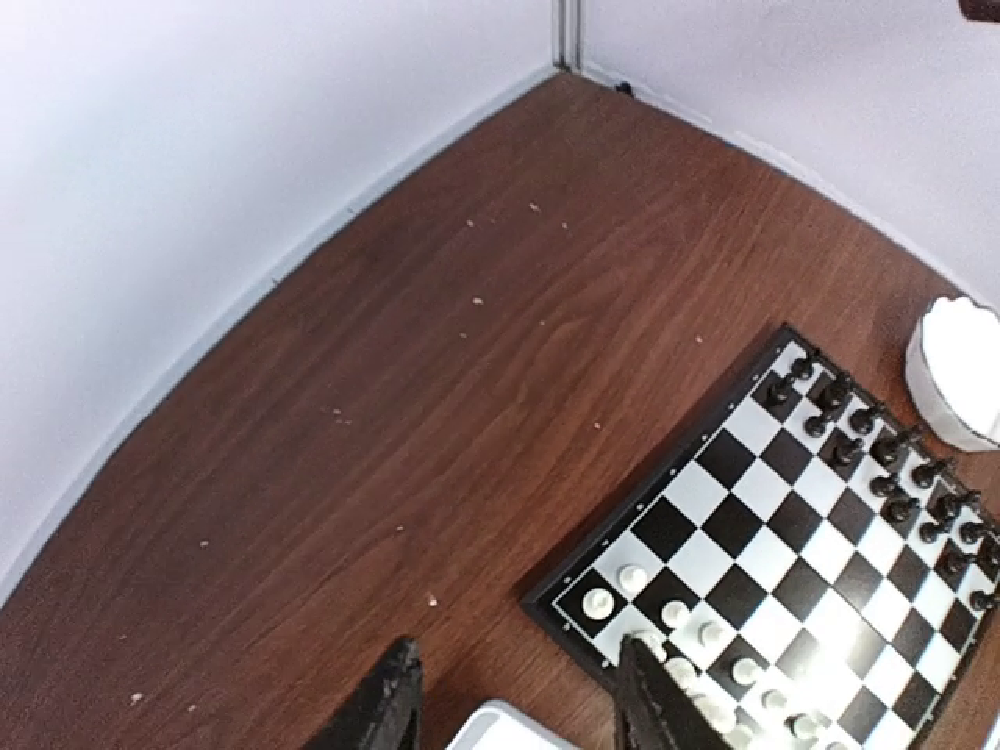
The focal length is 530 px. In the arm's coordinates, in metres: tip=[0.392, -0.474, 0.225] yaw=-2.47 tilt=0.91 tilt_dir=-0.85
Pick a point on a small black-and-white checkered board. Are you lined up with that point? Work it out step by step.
Small black-and-white checkered board: pixel (755, 532)
Spot straight below the gripper: (543, 650)
Offset right in the picture ≈ 0.135 m
Offset up in the picture ≈ 0.065 m
Picture right, in the arm's axes = (cos(yaw), sin(yaw)) = (cos(-2.47), sin(-2.47)) = (-0.783, -0.622)
Picture up, in the arm's axes = (-sin(yaw), cos(yaw)) = (0.622, -0.783)
Move = offset right × picture right + offset up × picture up = 0.135 × (-0.783, -0.622) + 0.065 × (0.622, -0.783) = (-0.065, -0.135) m
New position = tip + move = (0.392, -0.474) + (-0.065, -0.135) = (0.327, -0.609) m
Distance to move = √((-0.065)² + (-0.135)²) = 0.150 m
Lined up (within 0.02 m)? 0.150 ≥ 0.02, so no
